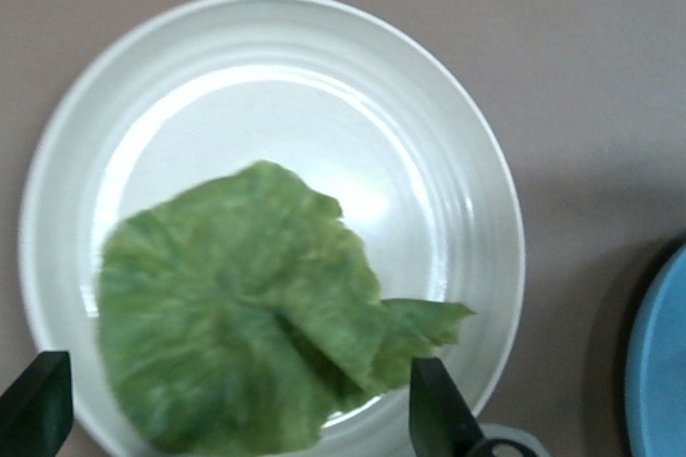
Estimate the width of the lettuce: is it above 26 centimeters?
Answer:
No
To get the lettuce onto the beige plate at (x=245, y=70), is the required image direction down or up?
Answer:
Up
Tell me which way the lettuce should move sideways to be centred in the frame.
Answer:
Right
